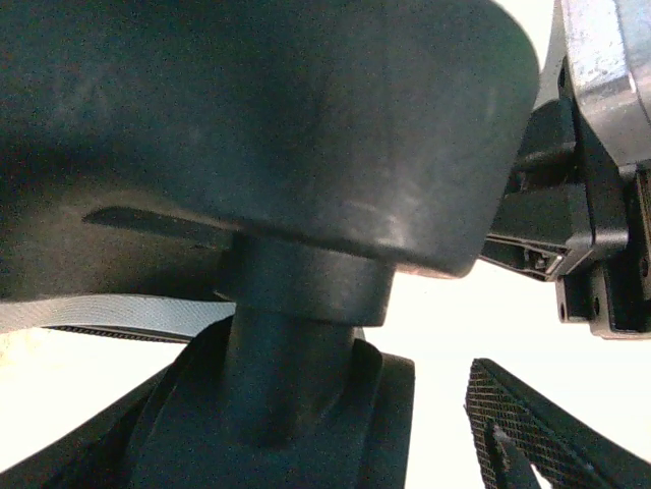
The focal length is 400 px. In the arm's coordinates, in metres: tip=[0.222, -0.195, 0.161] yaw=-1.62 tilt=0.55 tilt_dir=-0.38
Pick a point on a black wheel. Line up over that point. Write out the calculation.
Black wheel: at (264, 131)
Going straight down, the gripper lands at: (330, 383)
Error right in the picture ~ -0.017 m
Error up in the picture ~ 0.046 m
Picture right, in the arm's axes = (cos(yaw), sin(yaw)) = (cos(-1.62), sin(-1.62)) = (-0.049, -0.999)
Picture up, in the arm's axes = (-sin(yaw), cos(yaw)) = (0.999, -0.049)
Move = error right * picture right + error up * picture up = -0.017 * (-0.049, -0.999) + 0.046 * (0.999, -0.049) = (0.047, 0.015) m
New position = tip + move = (0.222, -0.195) + (0.047, 0.015) = (0.269, -0.180) m
Distance to move = sqrt(0.047**2 + 0.015**2) = 0.049 m
Lined up already (within 0.02 m)? 0.049 >= 0.02, so no
